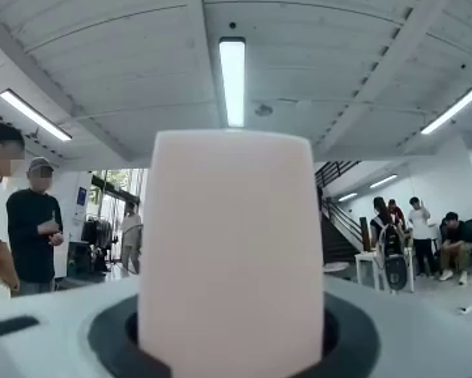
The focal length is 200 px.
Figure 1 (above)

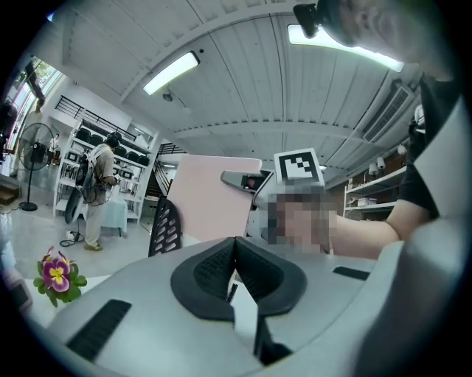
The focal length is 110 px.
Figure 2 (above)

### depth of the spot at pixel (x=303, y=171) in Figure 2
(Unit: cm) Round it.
14 cm

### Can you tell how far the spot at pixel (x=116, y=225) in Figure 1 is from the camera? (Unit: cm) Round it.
553 cm

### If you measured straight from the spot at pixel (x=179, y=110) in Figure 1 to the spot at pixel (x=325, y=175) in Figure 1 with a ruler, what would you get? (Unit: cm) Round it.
507 cm

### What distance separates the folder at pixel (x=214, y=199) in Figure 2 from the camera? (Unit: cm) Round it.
24 cm

